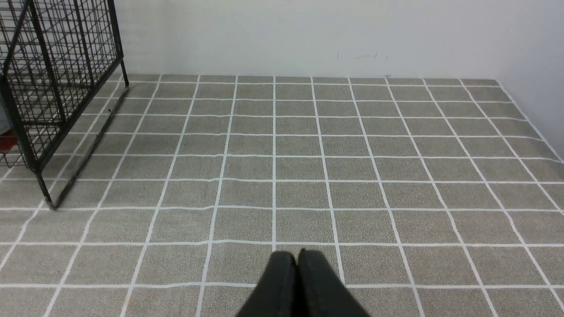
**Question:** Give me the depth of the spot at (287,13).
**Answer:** 0.532 m.

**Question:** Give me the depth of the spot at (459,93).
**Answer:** 0.557 m.

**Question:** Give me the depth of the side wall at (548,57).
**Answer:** 0.561 m.

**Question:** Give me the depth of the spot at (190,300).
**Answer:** 0.298 m.

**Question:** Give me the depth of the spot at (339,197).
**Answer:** 0.391 m.

